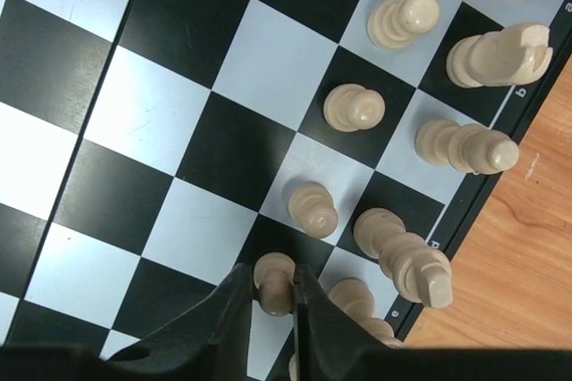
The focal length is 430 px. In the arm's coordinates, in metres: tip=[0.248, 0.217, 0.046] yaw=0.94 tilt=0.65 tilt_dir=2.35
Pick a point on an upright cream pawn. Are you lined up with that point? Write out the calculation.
Upright cream pawn: pixel (275, 294)
Spot straight below the gripper: (273, 276)
Offset right in the picture ≈ 0.000 m
Offset up in the picture ≈ -0.002 m
Picture right, in the arm's axes = (cos(yaw), sin(yaw)) = (cos(0.94), sin(0.94)) = (0.590, 0.808)
Picture up, in the arm's axes = (-sin(yaw), cos(yaw)) = (-0.808, 0.590)
Move = offset right × picture right + offset up × picture up = 0.000 × (0.590, 0.808) + (-0.002) × (-0.808, 0.590) = (0.002, -0.001) m
Target = tip + move = (0.248, 0.217) + (0.002, -0.001) = (0.250, 0.216) m
Distance to move = √(0.002² + (-0.001)²) = 0.002 m
Lined up (within 0.02 m)? 0.002 < 0.02, so yes
